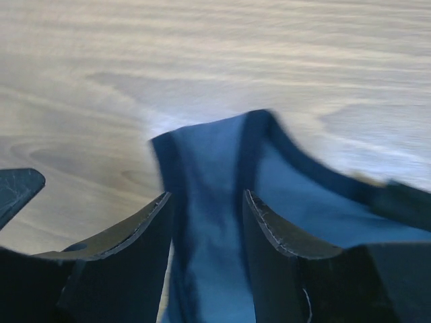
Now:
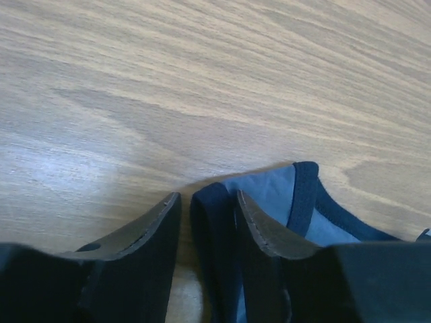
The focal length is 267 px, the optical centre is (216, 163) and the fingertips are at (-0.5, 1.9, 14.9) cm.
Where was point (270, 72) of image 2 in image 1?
[236, 28]
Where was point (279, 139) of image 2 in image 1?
[242, 91]
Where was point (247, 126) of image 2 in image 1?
[212, 82]
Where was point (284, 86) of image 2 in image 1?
[249, 38]
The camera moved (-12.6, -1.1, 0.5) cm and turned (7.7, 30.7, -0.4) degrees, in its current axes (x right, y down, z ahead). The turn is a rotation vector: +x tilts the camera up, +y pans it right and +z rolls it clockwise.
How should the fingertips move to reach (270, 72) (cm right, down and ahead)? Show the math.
Match in image 1: (236, 28)
Lens distortion: small
Without the rotation = (236, 28) rotated by (-7.7, -30.7, 0.4) degrees = (88, 59)
Shift in x = 88 − 270 = -182 px
Pixels from centre = 88 − 216 = -128 px
Depth = (focal length × move right − pixels from centre × move ahead) / shift = (267 × (-12.6) − (-128) × 0.5) / (-182) = (-3364.2 − (-64)) / (-182) = -3300.2 / (-182) = 18.1 cm
Right of the camera = (x − centre x) × depth / focal length = (270 − 216) × 18.1 / 267 = 3.7 cm
Down from the camera = (y − centre y) × depth / focal length = (72 − 163) × 18.1 / 267 = -6.2 cm
From the fingertips = (right, down, depth) − fingertips = (3.7, -6.2, 18.1) − (-0.5, 1.9, 14.9) = (4.2, -8.1, 3.2) cm
Is that point where the fingertips would close? no
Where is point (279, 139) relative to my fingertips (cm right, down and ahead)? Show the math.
Match in image 1: (242, 91)
Lens distortion: small
Without the rotation = (242, 91) rotated by (-7.7, -30.7, 0.4) degrees = (92, 124)
Shift in x = 92 − 279 = -187 px
Pixels from centre = 92 − 216 = -124 px
Depth = (focal length × move right − pixels from centre × move ahead) / shift = (267 × (-12.6) − (-124) × 0.5) / (-187) = (-3364.2 − (-62)) / (-187) = -3302.2 / (-187) = 17.7 cm
Right of the camera = (x − centre x) × depth / focal length = (279 − 216) × 17.7 / 267 = 4.2 cm
Down from the camera = (y − centre y) × depth / focal length = (139 − 163) × 17.7 / 267 = -1.6 cm
From the fingertips = (right, down, depth) − fingertips = (4.2, -1.6, 17.7) − (-0.5, 1.9, 14.9) = (4.7, -3.5, 2.8) cm
Is that point where the fingertips would close? no
